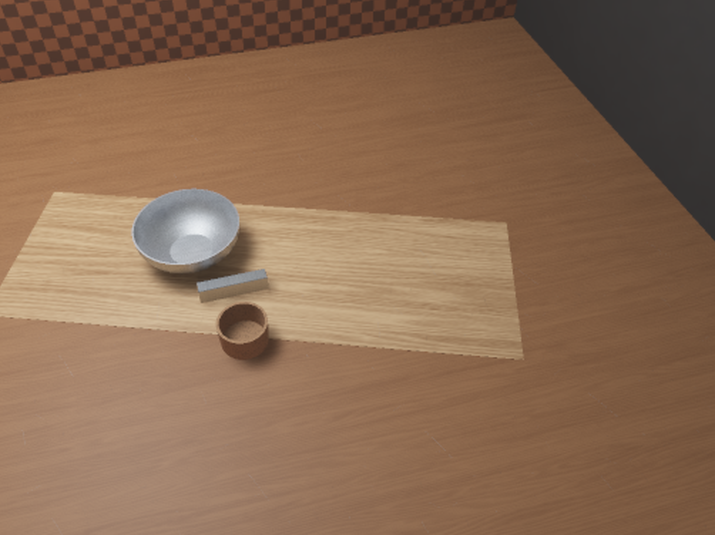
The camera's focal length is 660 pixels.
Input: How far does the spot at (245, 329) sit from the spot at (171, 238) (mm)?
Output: About 197 mm
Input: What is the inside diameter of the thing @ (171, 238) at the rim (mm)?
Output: About 140 mm
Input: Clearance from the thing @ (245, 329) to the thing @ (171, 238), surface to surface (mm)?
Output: About 72 mm
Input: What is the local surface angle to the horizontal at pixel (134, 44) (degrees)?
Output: About 90°
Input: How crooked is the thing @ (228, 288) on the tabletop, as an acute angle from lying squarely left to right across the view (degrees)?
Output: About 17°
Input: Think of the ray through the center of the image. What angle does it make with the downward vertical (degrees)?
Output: About 41°
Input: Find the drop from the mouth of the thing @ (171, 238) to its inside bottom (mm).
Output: About 49 mm
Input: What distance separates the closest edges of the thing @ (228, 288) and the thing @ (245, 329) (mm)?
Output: About 41 mm
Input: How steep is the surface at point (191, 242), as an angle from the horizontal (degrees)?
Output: About 0°
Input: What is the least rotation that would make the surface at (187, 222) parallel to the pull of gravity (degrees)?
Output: About 58°
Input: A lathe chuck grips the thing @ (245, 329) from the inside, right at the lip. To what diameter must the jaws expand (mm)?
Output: About 56 mm
